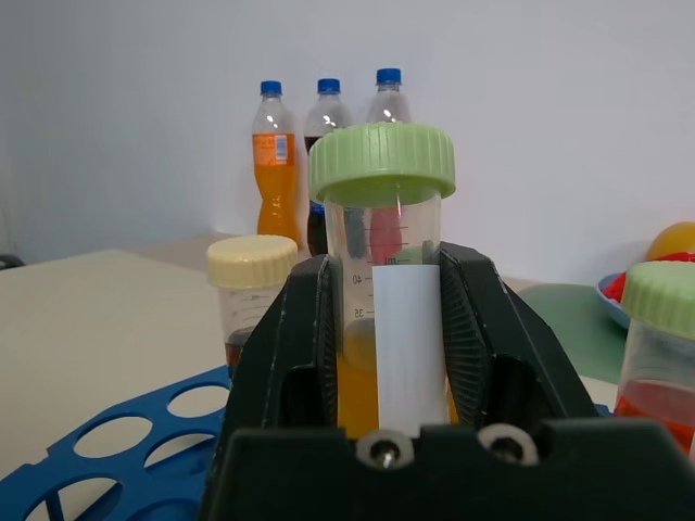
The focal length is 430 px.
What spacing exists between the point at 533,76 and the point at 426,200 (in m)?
0.486

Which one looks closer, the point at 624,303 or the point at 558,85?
the point at 624,303

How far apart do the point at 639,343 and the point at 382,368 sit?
3.94 inches

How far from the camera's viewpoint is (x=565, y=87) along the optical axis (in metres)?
0.472

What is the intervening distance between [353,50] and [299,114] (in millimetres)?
124

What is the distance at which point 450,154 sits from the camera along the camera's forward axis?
9.1 centimetres

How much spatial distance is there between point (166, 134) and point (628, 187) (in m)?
0.776

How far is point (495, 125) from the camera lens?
0.517 meters

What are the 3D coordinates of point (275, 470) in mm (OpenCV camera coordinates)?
(-9, 27, 54)

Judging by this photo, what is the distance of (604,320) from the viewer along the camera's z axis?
0.393m

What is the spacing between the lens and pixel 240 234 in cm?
79.0

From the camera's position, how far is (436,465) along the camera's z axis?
0.053m

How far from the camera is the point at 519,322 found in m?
0.070

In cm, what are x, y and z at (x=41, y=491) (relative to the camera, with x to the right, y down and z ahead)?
(-9.5, 7.3, 13.4)

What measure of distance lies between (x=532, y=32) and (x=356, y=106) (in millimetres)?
234

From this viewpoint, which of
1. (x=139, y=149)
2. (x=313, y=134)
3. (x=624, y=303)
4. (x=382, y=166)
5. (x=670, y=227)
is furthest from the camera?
(x=139, y=149)

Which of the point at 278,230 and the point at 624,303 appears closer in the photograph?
the point at 624,303

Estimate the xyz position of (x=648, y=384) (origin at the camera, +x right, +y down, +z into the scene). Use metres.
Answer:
(0.096, 0.039, 0.133)

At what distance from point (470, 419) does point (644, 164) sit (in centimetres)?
49.5

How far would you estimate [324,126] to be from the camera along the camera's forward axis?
591mm

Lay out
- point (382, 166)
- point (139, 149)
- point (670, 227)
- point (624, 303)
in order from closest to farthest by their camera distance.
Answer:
1. point (382, 166)
2. point (624, 303)
3. point (670, 227)
4. point (139, 149)

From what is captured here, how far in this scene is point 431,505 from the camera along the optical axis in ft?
0.161

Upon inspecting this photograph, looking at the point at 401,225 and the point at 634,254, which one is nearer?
the point at 401,225
